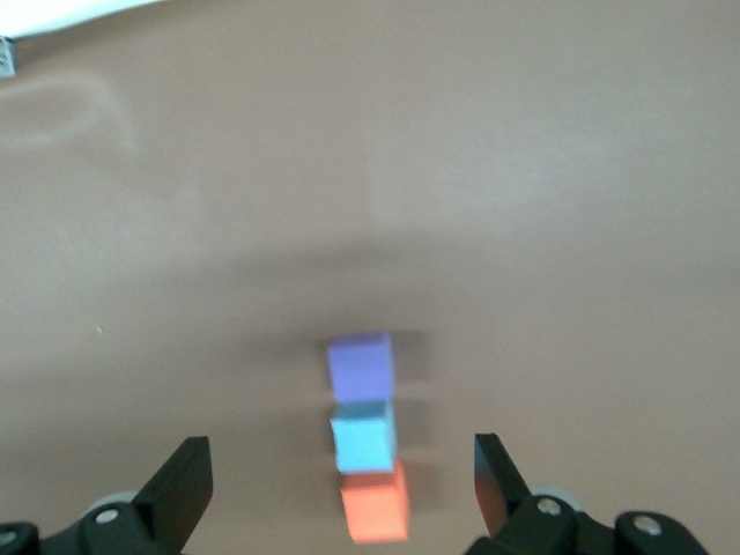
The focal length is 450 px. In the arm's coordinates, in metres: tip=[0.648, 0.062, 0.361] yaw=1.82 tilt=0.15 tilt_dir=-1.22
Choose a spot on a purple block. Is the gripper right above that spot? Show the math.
Purple block: at (361, 357)
Where the gripper would land: (406, 289)
Offset right in the picture: about -0.046 m
Offset up in the picture: about -0.066 m
Picture right, in the arm's axes = (cos(yaw), sin(yaw)) = (cos(1.82), sin(1.82)) = (-0.247, 0.969)
Picture up, in the arm's axes = (-sin(yaw), cos(yaw)) = (-0.969, -0.247)
Move = offset right * picture right + offset up * picture up = -0.046 * (-0.247, 0.969) + (-0.066) * (-0.969, -0.247) = (0.075, -0.028) m
Target = tip + move = (0.648, 0.062) + (0.075, -0.028) = (0.723, 0.034) m
Distance to move = sqrt(0.075^2 + (-0.028)^2) = 0.080 m
Lined up (within 0.02 m)? 0.080 >= 0.02, so no
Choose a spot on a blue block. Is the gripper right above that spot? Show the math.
Blue block: at (363, 427)
Where the gripper would land: (406, 289)
Offset right in the picture: about -0.044 m
Offset up in the picture: about -0.143 m
Picture right, in the arm's axes = (cos(yaw), sin(yaw)) = (cos(1.82), sin(1.82)) = (-0.247, 0.969)
Picture up, in the arm's axes = (-sin(yaw), cos(yaw)) = (-0.969, -0.247)
Move = offset right * picture right + offset up * picture up = -0.044 * (-0.247, 0.969) + (-0.143) * (-0.969, -0.247) = (0.149, -0.007) m
Target = tip + move = (0.648, 0.062) + (0.149, -0.007) = (0.797, 0.055) m
Distance to move = sqrt(0.149^2 + (-0.007)^2) = 0.149 m
Lined up (within 0.02 m)? 0.149 >= 0.02, so no
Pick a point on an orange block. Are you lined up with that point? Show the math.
Orange block: at (374, 497)
Where the gripper would land: (406, 289)
Offset right in the picture: about -0.033 m
Offset up in the picture: about -0.229 m
Picture right, in the arm's axes = (cos(yaw), sin(yaw)) = (cos(1.82), sin(1.82)) = (-0.247, 0.969)
Picture up, in the arm's axes = (-sin(yaw), cos(yaw)) = (-0.969, -0.247)
Move = offset right * picture right + offset up * picture up = -0.033 * (-0.247, 0.969) + (-0.229) * (-0.969, -0.247) = (0.230, 0.025) m
Target = tip + move = (0.648, 0.062) + (0.230, 0.025) = (0.878, 0.087) m
Distance to move = sqrt(0.230^2 + 0.025^2) = 0.231 m
Lined up (within 0.02 m)? 0.231 >= 0.02, so no
